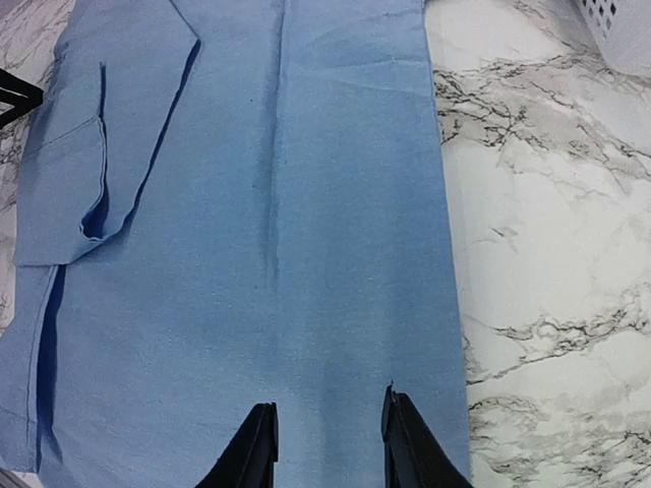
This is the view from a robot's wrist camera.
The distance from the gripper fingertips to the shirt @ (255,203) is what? 127 mm in a straight line.
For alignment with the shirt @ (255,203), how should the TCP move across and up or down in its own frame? Go 34 mm to the left and 22 mm up.
